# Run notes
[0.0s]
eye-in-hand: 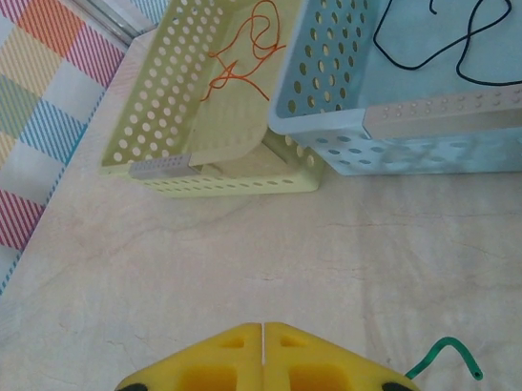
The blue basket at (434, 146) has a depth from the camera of 20.1 cm.
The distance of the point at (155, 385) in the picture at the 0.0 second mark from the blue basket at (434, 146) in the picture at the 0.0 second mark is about 18.7 cm.
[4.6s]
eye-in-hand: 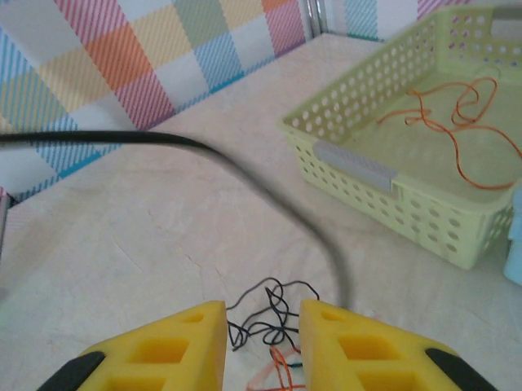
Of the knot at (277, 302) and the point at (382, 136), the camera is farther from the point at (382, 136).
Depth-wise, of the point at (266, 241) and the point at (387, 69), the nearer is the point at (266, 241).
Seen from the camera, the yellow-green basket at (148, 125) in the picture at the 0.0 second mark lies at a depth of 39.6 cm.
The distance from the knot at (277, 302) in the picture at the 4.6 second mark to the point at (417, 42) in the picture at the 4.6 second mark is 36.2 cm.
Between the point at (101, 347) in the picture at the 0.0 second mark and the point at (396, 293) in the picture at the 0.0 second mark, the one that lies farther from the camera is the point at (101, 347) in the picture at the 0.0 second mark.
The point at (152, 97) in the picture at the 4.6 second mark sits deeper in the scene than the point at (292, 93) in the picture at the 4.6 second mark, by 10.2 cm.
